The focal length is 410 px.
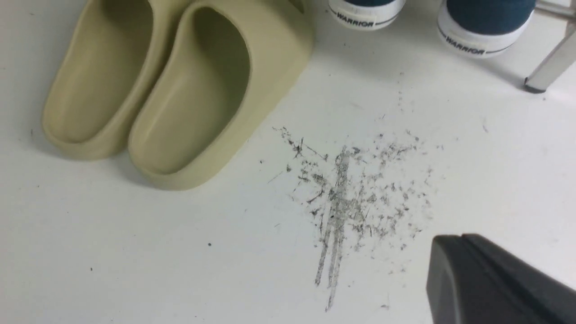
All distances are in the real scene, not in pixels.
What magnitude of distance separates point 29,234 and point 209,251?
17.2cm

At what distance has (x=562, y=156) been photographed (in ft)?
1.278

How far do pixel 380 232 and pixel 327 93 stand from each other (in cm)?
15.3

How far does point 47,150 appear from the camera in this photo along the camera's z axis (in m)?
0.413

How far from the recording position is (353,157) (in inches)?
15.66

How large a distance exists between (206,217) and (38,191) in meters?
0.169

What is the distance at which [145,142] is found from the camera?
381 mm

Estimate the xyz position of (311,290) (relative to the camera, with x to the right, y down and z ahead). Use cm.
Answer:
(2.0, 10.8, 35.2)

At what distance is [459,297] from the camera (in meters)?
0.089

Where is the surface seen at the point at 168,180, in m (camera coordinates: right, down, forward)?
(-0.107, 0.013, 0.368)

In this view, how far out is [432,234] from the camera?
14.44 inches

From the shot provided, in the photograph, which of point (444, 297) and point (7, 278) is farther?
point (7, 278)

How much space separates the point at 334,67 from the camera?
17.21 inches

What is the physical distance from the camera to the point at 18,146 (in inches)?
16.37

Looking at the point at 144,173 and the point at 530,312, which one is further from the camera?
the point at 144,173

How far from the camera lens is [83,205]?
15.34 inches

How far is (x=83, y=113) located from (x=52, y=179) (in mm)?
71

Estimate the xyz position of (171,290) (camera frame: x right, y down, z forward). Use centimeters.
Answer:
(-10.1, 10.8, 35.6)

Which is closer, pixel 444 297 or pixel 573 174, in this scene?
pixel 444 297

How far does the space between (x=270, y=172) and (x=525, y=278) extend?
0.309m

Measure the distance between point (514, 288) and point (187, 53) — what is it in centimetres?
36.3
